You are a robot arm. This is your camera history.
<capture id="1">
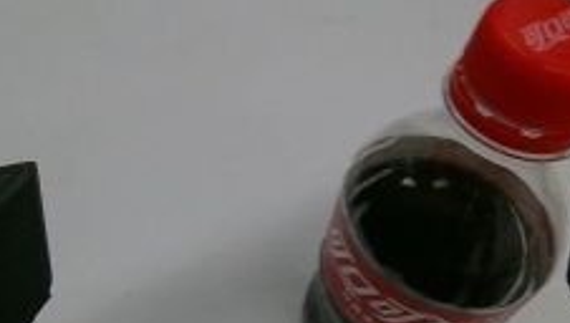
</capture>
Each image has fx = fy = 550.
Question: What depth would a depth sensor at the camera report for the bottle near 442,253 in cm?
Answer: 14.7 cm.

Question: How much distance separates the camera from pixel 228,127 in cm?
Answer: 30.3 cm.

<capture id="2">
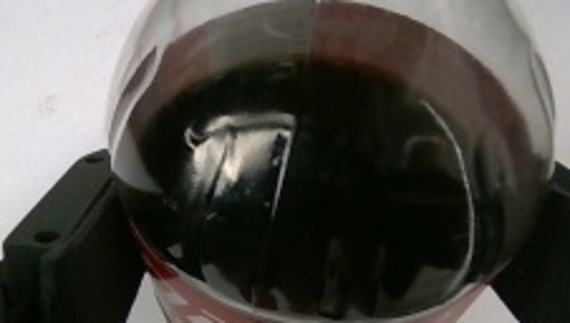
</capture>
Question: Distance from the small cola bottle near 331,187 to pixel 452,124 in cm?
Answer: 1.7 cm.

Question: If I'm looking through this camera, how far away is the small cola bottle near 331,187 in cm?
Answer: 6.8 cm.

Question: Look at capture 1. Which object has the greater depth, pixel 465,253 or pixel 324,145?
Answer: Pixel 324,145.

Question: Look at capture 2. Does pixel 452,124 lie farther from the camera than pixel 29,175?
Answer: No.

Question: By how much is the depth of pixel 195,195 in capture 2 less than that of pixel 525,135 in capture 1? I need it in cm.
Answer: 6.3 cm.

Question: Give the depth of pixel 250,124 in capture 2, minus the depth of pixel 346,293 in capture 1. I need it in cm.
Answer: -9.6 cm.

